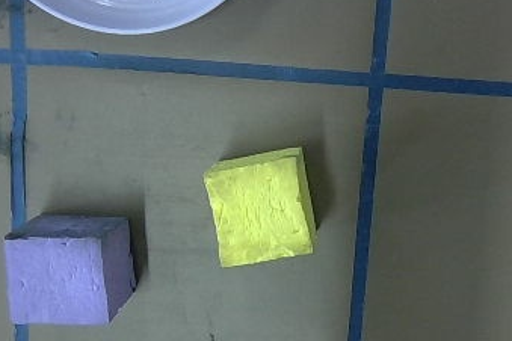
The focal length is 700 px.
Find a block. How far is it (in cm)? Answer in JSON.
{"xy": [70, 275], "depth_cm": 43.3}
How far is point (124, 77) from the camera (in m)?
0.468
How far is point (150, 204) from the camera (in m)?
0.485
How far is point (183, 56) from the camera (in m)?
0.466
